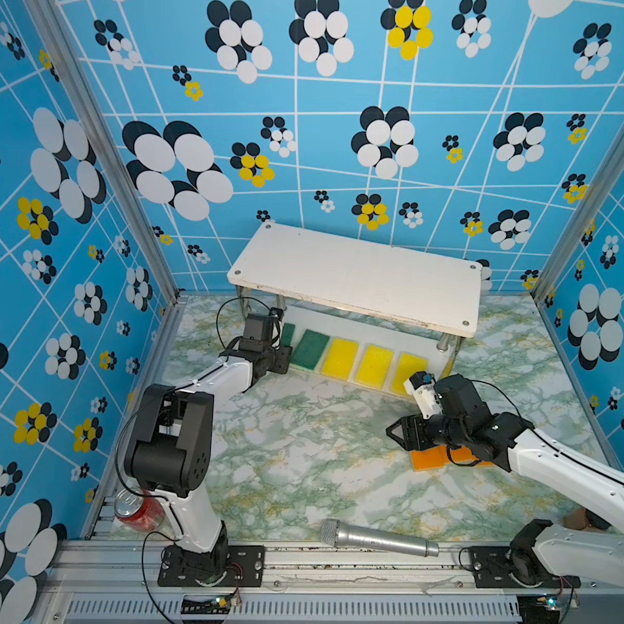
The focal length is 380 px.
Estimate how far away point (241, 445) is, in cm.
91.7
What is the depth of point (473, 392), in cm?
65.3
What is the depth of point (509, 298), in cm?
122.0
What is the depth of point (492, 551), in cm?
76.3
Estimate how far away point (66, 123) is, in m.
0.78
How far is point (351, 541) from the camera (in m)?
0.75
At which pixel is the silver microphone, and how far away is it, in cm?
(337, 532), 75.5 cm
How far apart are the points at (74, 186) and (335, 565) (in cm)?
95.7
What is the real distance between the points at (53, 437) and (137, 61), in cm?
77.3
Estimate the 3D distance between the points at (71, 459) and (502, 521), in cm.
91.1
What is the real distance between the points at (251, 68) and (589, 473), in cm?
92.7
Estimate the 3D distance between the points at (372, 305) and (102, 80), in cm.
73.5
